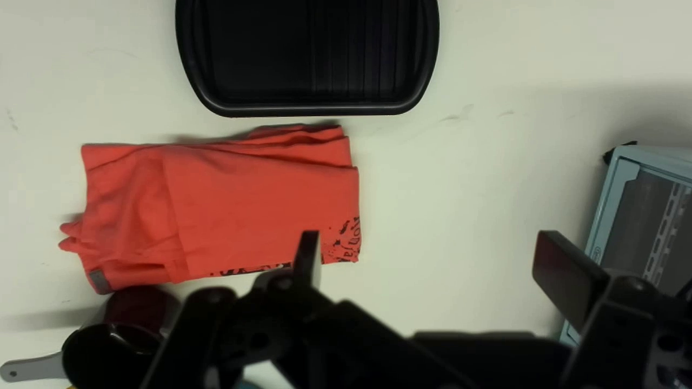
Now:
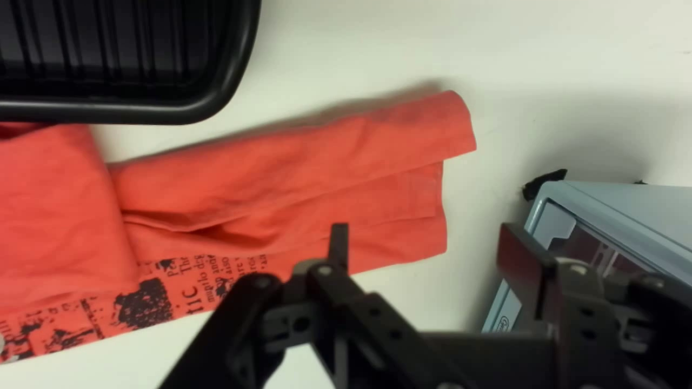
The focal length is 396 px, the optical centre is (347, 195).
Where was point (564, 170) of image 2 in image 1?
[635, 141]
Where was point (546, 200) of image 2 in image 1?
[619, 157]
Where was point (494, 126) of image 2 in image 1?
[576, 111]
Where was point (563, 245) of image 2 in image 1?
[634, 186]
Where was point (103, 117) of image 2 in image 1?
[359, 112]
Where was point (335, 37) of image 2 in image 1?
[471, 64]
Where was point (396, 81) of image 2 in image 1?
[506, 86]
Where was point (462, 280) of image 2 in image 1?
[561, 228]
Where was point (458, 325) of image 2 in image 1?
hidden
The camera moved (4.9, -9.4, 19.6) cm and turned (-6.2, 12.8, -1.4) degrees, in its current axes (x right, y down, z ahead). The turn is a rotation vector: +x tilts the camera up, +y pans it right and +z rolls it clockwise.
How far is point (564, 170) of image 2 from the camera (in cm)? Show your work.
In image 1: (635, 141)
Lens distortion: small
With the camera's turn undone = (635, 141) rotated by (6.2, -12.8, 1.4) degrees = (522, 111)
Shift in y = 111 - 170 = -59 px
Pixels from centre = 111 - 195 = -84 px
Depth = (focal length · move down - pixels from centre · move ahead) / shift = (396 · (-9.4) - (-84) · 19.6) / (-59) = (-3722.4 - (-1646.4)) / (-59) = -2076 / (-59) = 35.2 cm
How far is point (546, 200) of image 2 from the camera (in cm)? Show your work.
In image 1: (619, 157)
Lens distortion: small
With the camera's turn undone = (619, 157) rotated by (6.2, -12.8, 1.4) degrees = (508, 125)
Shift in y = 125 - 200 = -75 px
Pixels from centre = 125 - 195 = -70 px
Depth = (focal length · move down - pixels from centre · move ahead) / shift = (396 · (-9.4) - (-70) · 19.6) / (-75) = (-3722.4 - (-1372)) / (-75) = -2350.4 / (-75) = 31.3 cm
